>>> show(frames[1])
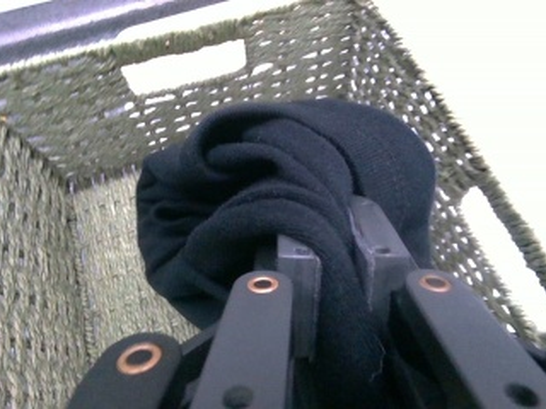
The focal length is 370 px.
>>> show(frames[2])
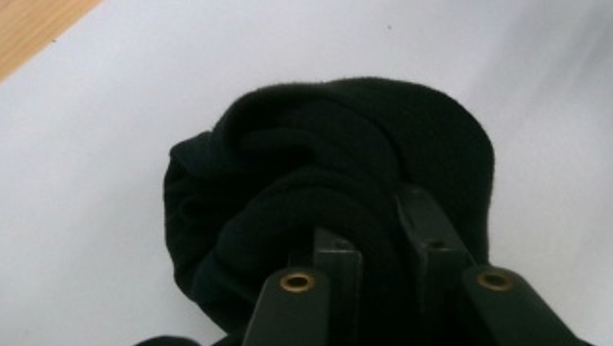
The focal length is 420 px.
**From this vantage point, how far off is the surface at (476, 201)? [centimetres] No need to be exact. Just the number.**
14

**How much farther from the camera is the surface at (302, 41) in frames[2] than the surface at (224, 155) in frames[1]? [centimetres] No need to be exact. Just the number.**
23

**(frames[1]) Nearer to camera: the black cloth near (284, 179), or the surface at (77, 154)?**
black cloth near (284, 179)

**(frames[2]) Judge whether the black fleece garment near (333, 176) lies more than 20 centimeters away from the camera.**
no

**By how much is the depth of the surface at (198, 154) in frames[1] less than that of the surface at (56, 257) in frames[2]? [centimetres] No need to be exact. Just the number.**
16

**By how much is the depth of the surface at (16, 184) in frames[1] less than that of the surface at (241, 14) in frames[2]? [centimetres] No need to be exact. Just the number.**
11

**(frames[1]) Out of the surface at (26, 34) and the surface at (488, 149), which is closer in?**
surface at (488, 149)

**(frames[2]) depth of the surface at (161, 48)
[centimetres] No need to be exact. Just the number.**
33

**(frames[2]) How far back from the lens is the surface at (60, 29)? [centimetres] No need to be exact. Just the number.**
36

